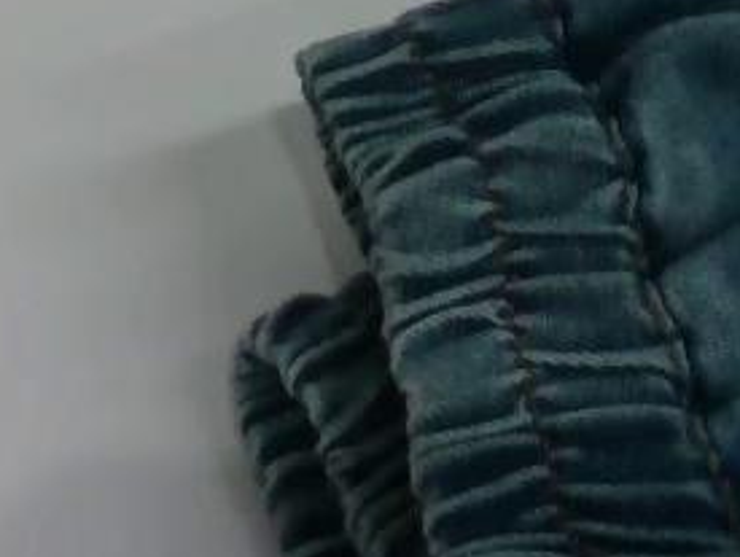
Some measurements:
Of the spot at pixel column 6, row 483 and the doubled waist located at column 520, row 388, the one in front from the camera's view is the doubled waist located at column 520, row 388.
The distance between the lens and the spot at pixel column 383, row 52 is 0.241 m.
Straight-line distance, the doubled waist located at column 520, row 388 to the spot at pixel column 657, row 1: 0.066 m.
